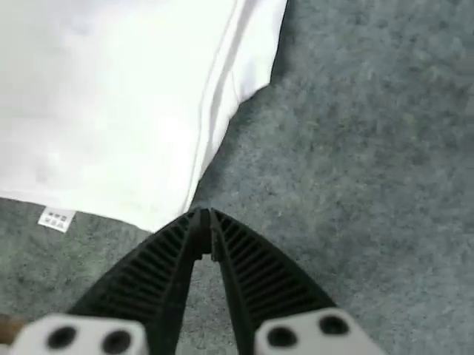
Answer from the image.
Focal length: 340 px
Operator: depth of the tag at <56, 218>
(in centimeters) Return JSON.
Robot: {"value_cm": 18.7}
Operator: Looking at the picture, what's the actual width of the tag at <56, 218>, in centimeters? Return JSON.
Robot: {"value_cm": 1.6}
